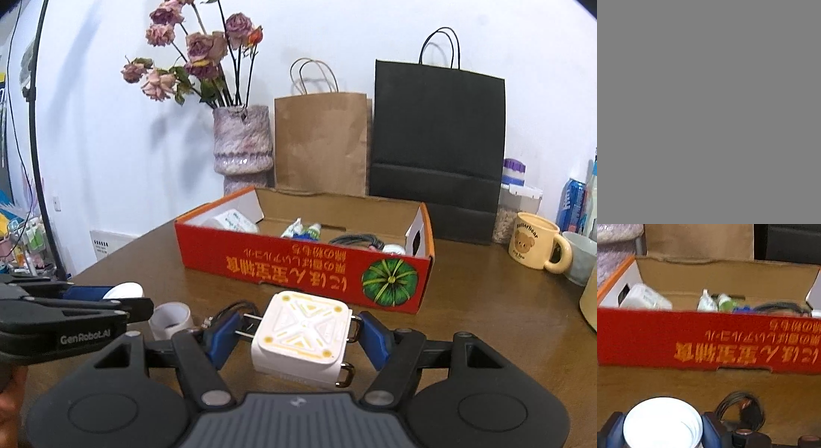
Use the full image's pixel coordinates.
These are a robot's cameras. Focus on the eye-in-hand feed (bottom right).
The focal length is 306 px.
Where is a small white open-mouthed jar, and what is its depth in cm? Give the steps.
Position in the image: (662, 440)
Endpoints: (625, 442), (701, 436)
Size in pixels = sqrt((701 - 625)**2 + (442 - 436)**2) = 76 px
True size ~ 3.5 cm
Depth = focal length * true size / size in pixels = 306 * 3.5 / 76 = 14.1 cm
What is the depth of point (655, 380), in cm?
31.6
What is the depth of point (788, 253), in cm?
50.1
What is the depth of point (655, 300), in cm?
37.5
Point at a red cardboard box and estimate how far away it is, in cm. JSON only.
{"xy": [731, 346], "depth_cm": 30.8}
